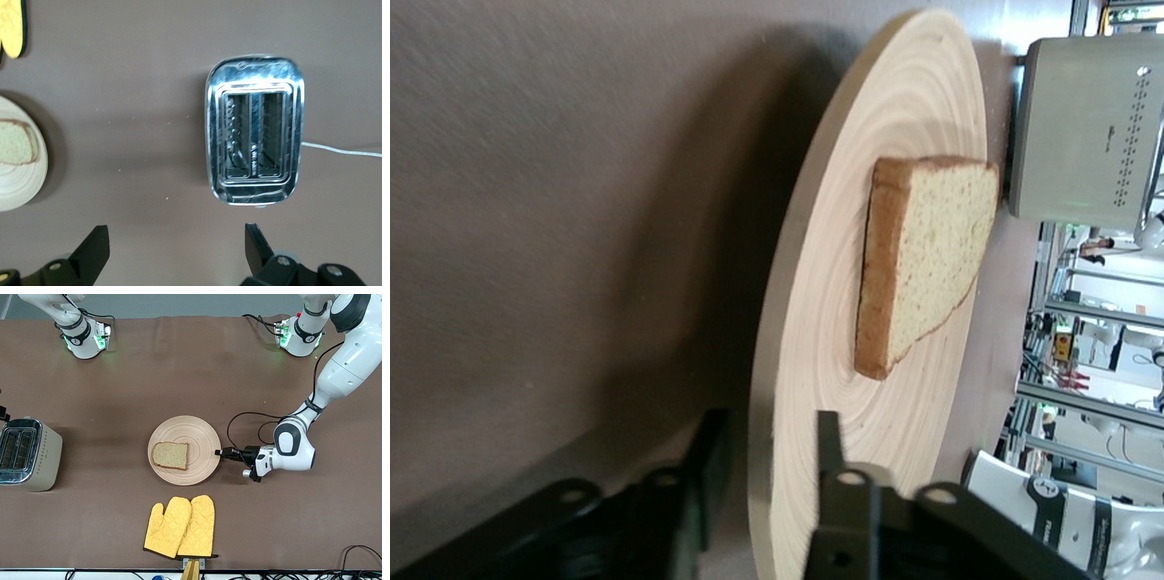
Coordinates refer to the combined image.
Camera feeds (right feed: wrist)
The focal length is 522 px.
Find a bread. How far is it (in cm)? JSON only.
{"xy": [920, 260], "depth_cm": 28.5}
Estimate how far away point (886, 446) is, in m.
0.340
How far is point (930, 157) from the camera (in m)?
0.283
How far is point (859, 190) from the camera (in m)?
0.241
